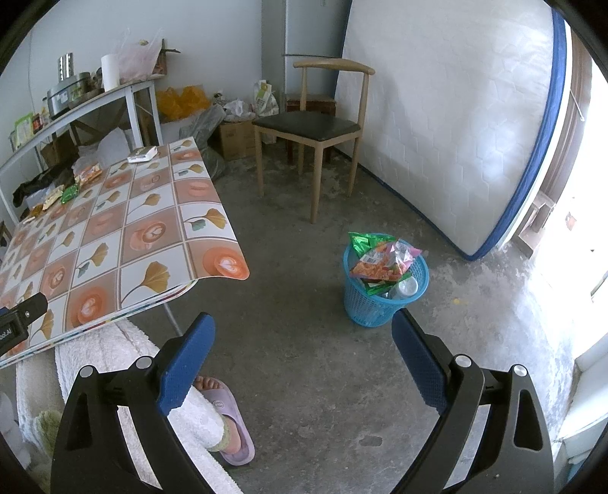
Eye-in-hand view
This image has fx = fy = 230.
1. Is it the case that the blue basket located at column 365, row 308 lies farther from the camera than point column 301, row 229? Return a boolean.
False
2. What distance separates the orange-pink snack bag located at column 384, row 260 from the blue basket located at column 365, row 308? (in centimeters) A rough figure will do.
14 cm
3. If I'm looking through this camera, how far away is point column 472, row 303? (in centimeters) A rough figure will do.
77 cm
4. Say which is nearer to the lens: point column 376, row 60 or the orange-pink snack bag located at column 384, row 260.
The orange-pink snack bag located at column 384, row 260
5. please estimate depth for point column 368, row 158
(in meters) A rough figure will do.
1.44 m
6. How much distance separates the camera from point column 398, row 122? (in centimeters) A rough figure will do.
110 cm
